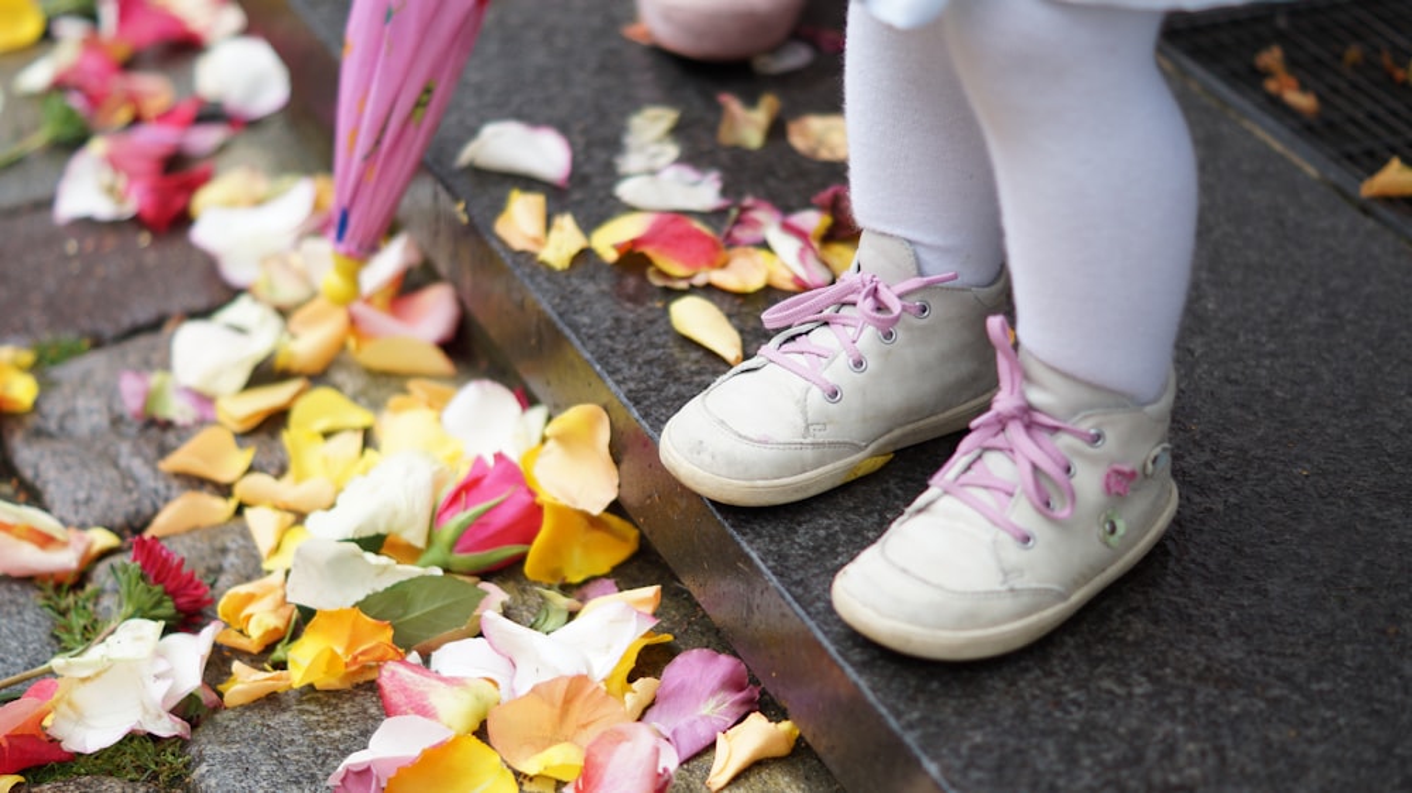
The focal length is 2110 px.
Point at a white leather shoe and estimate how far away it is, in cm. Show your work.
Position in the image: (1017, 518)
Edge pixels: (878, 642), (1172, 383)
Size in pixels = √((1172 − 878)² + (642 − 383)²) = 392 px
True size ≈ 13.8 cm
Depth = focal length × true size ÷ size in pixels = 2110 × 13.8 ÷ 392 = 74.3 cm
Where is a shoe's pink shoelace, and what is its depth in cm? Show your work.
Position in the image: (1013, 443)
Edge pixels: (1001, 316), (1015, 539)
Size in pixels = √((1015 − 1001)² + (539 − 316)²) = 223 px
True size ≈ 7.9 cm
Depth = focal length × true size ÷ size in pixels = 2110 × 7.9 ÷ 223 = 74.7 cm
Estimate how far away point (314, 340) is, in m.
1.056
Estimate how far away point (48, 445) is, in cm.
101.4
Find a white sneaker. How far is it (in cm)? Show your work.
Position in the image: (839, 384)
Edge pixels: (681, 480), (1006, 282)
Size in pixels = √((1006 − 681)² + (480 − 282)²) = 381 px
True size ≈ 14.5 cm
Depth = focal length × true size ÷ size in pixels = 2110 × 14.5 ÷ 381 = 80.3 cm
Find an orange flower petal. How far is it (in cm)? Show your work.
Position in the image: (552, 725)
Edge pixels: (496, 748), (616, 700)
Size in pixels = √((616 − 496)² + (748 − 700)²) = 129 px
True size ≈ 4.8 cm
Depth = focal length × true size ÷ size in pixels = 2110 × 4.8 ÷ 129 = 78.5 cm
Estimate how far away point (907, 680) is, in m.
0.743
